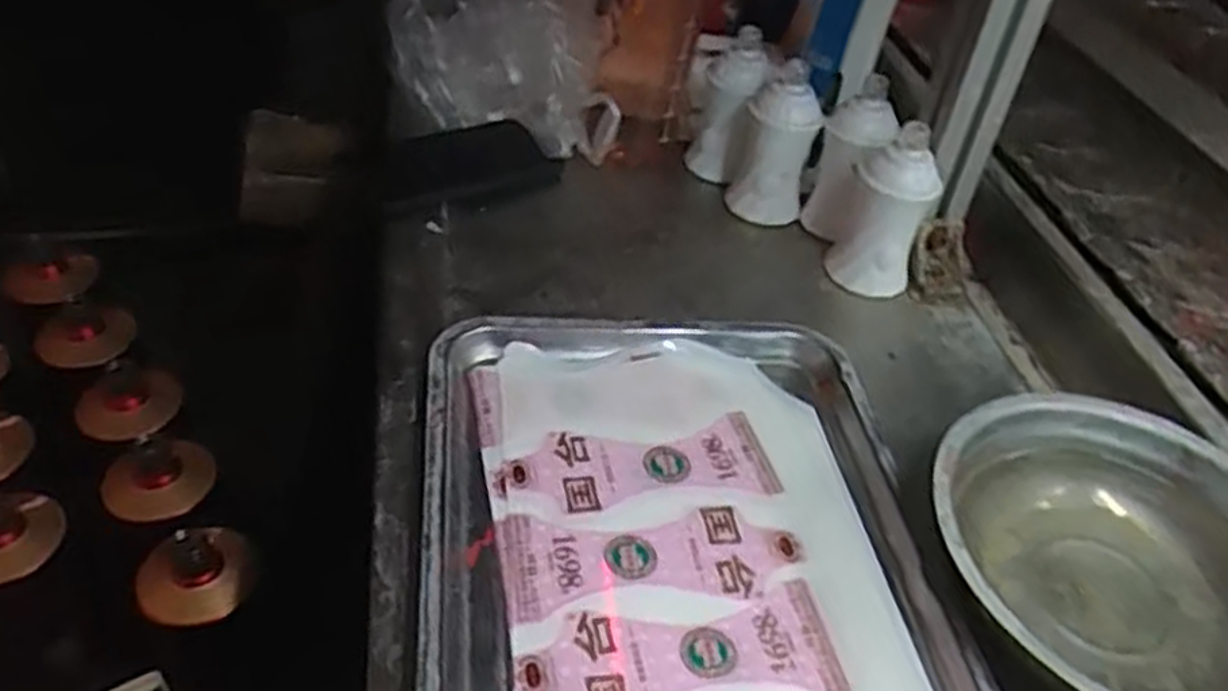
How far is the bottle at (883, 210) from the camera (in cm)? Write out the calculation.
Opposite edges: (914, 121), (861, 297)
True size ~ 12.8 cm
Size in the image = sqrt((914 - 861)**2 + (297 - 121)**2) = 184 px
Focal length ~ 940 px
Distance = focal length * true size / size in the image = 940 * 12.8 / 184 = 65.4 cm
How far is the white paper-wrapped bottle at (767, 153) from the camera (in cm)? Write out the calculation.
Opposite edges: (801, 59), (755, 224)
True size ~ 13.0 cm
Size in the image = sqrt((801 - 755)**2 + (224 - 59)**2) = 171 px
Distance = focal length * true size / size in the image = 940 * 13.0 / 171 = 71.5 cm
